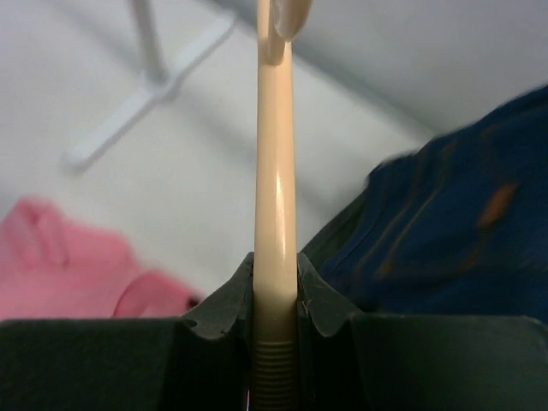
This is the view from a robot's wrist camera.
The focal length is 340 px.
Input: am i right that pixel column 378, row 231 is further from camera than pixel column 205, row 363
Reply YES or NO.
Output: YES.
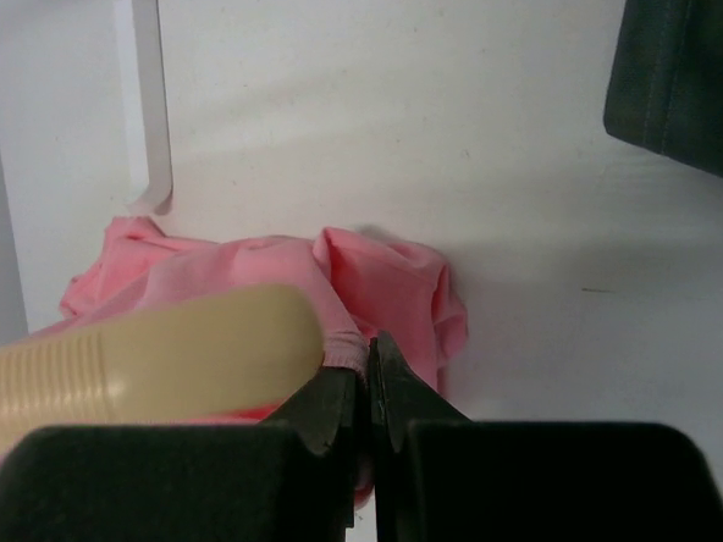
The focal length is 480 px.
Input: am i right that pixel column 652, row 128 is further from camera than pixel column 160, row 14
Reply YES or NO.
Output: NO.
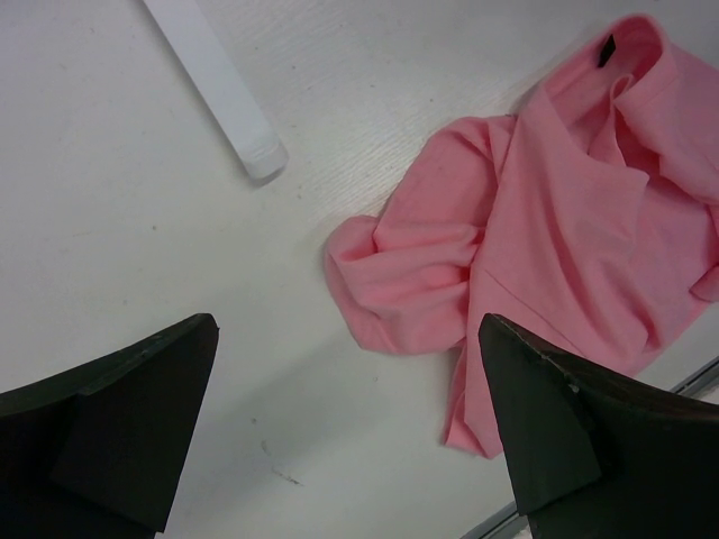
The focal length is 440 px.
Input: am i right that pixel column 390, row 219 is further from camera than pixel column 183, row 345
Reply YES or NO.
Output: YES.
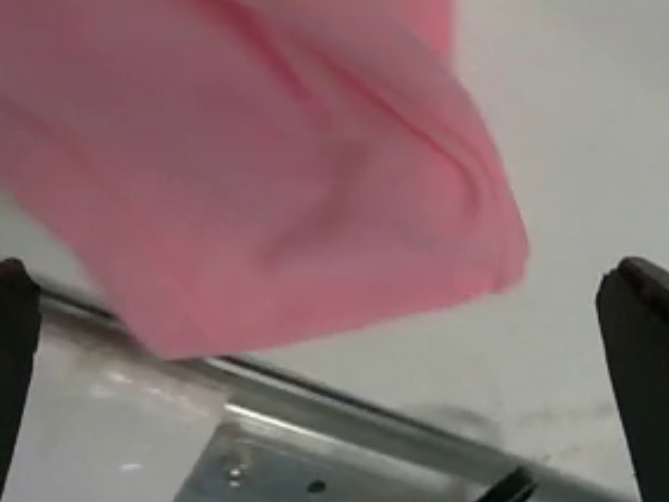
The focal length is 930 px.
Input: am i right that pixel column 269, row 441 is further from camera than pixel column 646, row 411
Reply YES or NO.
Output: YES.
